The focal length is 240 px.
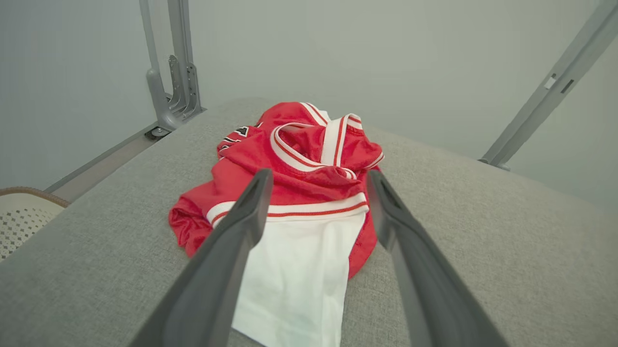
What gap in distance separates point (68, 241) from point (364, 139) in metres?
0.30

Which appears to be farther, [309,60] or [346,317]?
[309,60]

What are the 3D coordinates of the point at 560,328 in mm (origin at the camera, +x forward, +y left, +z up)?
(192, -226, -147)

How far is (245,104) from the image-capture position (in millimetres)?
413

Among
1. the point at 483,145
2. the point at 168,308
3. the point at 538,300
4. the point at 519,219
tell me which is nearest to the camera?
the point at 168,308

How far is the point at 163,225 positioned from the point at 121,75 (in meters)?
0.60

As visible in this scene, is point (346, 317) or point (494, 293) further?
point (494, 293)

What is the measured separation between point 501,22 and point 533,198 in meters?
0.41

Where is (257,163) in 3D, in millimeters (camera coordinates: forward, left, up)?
(240, 52, 3)

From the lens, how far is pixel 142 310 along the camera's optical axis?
15.9 centimetres

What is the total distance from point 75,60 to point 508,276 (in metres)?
0.82

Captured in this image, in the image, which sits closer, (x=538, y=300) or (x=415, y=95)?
(x=538, y=300)

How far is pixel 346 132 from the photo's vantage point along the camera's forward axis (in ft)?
0.94

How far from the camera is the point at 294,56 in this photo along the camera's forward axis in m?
0.68

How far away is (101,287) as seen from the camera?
0.17 metres

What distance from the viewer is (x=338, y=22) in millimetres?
594

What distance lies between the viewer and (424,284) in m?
0.06

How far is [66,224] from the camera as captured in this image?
20.1 cm

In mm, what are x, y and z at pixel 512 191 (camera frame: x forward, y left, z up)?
(345, -308, -39)

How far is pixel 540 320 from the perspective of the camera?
0.20 m

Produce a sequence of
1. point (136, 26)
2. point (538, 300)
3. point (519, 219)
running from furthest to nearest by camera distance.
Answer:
point (136, 26), point (519, 219), point (538, 300)

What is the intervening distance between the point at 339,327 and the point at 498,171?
393mm

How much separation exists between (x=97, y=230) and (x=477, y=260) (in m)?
0.36
